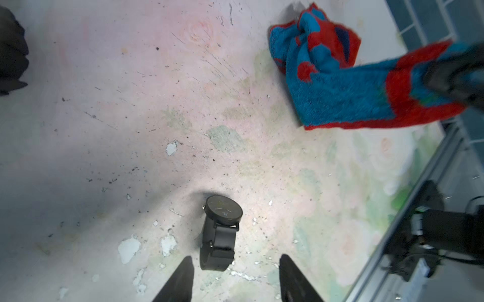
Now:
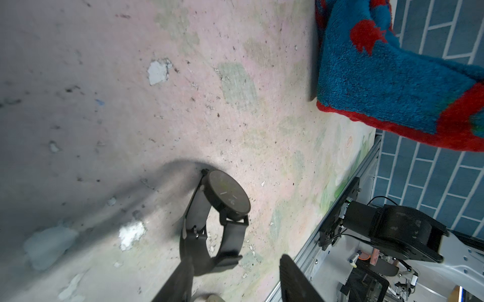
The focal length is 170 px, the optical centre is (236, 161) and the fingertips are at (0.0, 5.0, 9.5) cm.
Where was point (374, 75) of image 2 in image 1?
[324, 93]
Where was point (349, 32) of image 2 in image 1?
[297, 73]
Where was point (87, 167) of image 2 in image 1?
[142, 204]
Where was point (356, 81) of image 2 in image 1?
[316, 101]
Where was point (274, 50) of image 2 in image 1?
[248, 106]
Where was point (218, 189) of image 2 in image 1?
[213, 206]
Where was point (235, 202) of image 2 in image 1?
[228, 214]
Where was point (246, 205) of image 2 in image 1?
[238, 214]
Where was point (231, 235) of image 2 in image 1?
[221, 235]
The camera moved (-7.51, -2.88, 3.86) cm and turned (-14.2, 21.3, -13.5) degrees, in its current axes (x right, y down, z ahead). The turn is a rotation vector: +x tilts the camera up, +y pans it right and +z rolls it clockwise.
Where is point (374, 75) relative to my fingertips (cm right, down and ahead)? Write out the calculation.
Same point in image 1: (324, 93)
Lens distortion: small
With the camera's turn undone = (324, 93) rotated by (14.2, -21.3, 13.5) degrees = (277, 67)
Disparity in x = 277 - 374 = -97 px
Pixels from centre = 277 - 236 = 41 px
Depth = (focal length × move right - pixels from centre × move ahead) / disparity = (170 × (-7.51) - 41 × 3.86) / (-97) = (-1276.7 - 158.26) / (-97) = -1434.96 / (-97) = 14.8 cm
Right of the camera ≈ 12.1 cm
Down from the camera ≈ -7.1 cm
Offset = (right, down, depth) - fingertips = (12.1, -7.1, 14.8) - (0.0, 5.0, 9.5) = (12.1, -12.1, 5.3) cm
Between the fingers? no
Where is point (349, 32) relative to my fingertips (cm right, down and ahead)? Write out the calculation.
Same point in image 1: (297, 73)
Lens distortion: small
With the camera's turn undone = (297, 73) rotated by (14.2, -21.3, 13.5) degrees = (261, 34)
Disparity in x = 261 - 349 = -88 px
Pixels from centre = 261 - 236 = 25 px
Depth = (focal length × move right - pixels from centre × move ahead) / disparity = (170 × (-7.51) - 25 × 3.86) / (-88) = (-1276.7 - 96.5) / (-88) = -1373.2 / (-88) = 15.6 cm
Right of the camera ≈ 10.4 cm
Down from the camera ≈ -11.1 cm
Offset = (right, down, depth) - fingertips = (10.4, -11.1, 15.6) - (0.0, 5.0, 9.5) = (10.4, -16.1, 6.1) cm
Between the fingers? no
